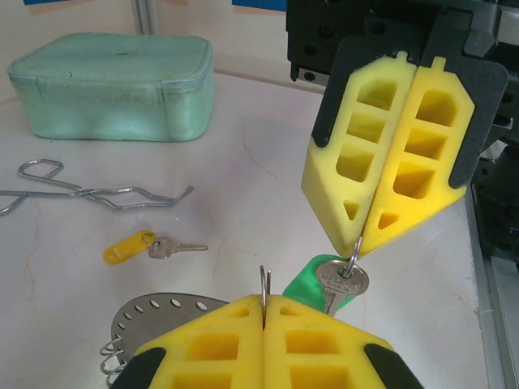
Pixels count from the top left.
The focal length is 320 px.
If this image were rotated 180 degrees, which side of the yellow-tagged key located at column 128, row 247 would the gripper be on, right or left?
Left
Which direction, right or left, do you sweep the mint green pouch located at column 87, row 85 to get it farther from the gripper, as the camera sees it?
Left
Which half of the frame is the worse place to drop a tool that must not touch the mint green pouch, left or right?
Left
